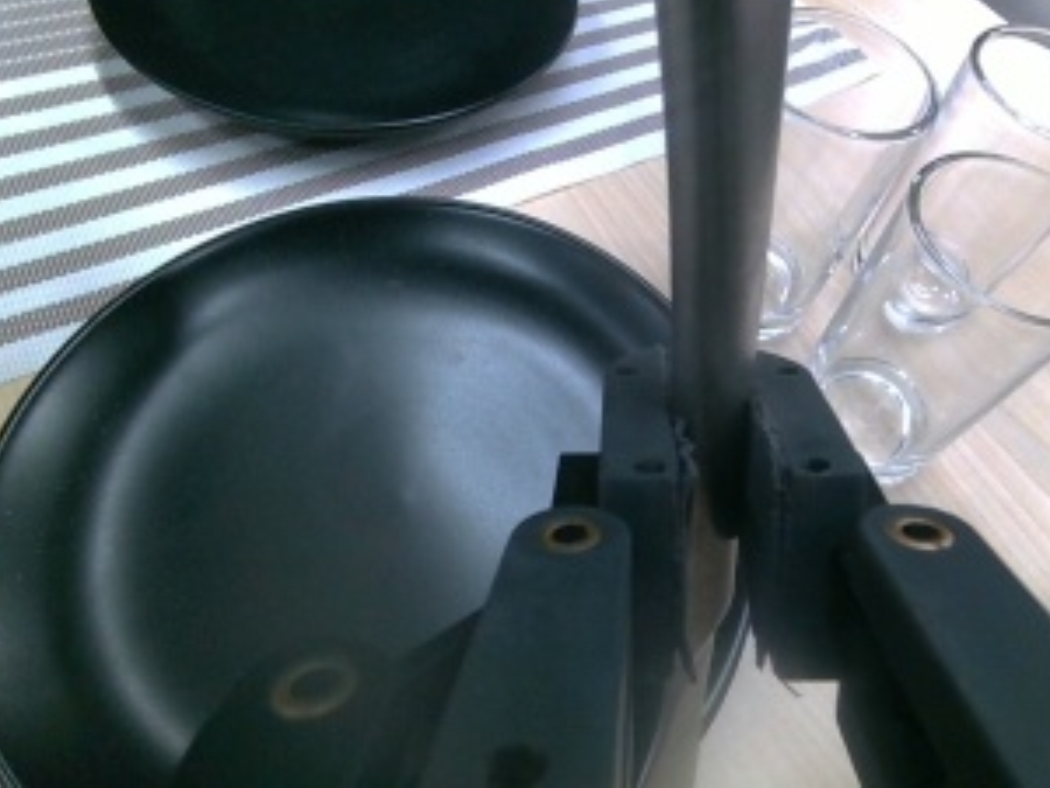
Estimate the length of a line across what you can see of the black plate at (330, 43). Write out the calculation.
True span ≈ 18.7 cm
Opposite edges: (110, 42), (565, 42)
Apparent span = 565 - 110 = 455 px
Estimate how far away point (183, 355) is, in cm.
23.9
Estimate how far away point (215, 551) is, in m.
0.22
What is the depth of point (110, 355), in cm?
22.6
